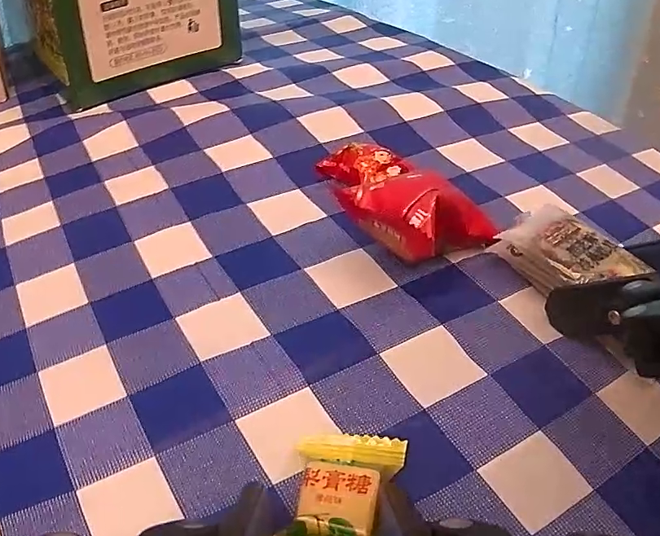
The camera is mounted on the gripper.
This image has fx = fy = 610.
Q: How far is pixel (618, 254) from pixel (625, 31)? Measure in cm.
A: 89.0
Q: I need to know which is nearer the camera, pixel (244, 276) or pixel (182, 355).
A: pixel (182, 355)
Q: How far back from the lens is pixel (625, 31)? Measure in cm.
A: 90.8
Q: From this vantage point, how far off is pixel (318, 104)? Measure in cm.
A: 35.6
